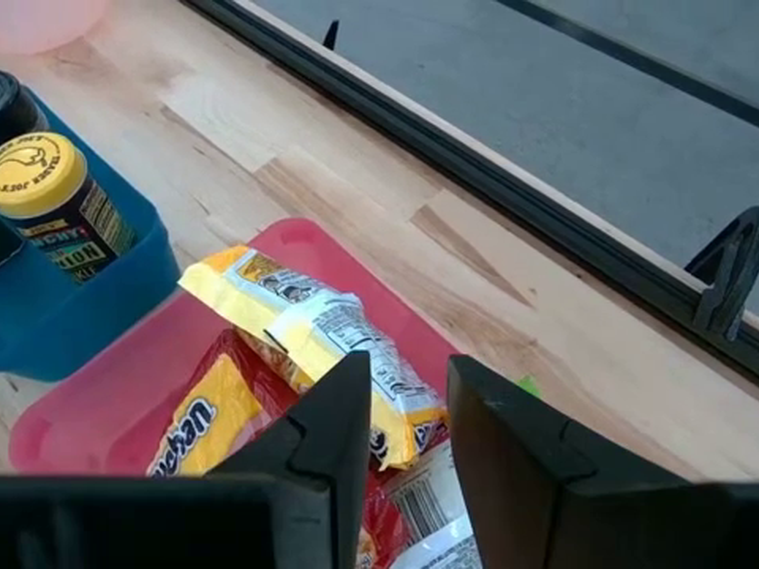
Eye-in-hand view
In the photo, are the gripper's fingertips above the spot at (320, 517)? yes
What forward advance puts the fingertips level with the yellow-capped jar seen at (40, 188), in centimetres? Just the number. 15.6
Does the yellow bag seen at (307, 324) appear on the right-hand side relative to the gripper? no
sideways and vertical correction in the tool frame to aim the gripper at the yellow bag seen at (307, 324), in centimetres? 3.3 to the left; 2.8 down
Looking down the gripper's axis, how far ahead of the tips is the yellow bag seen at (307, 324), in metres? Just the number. 0.086
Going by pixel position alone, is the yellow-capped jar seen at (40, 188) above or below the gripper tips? above
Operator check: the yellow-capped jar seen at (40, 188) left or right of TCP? left
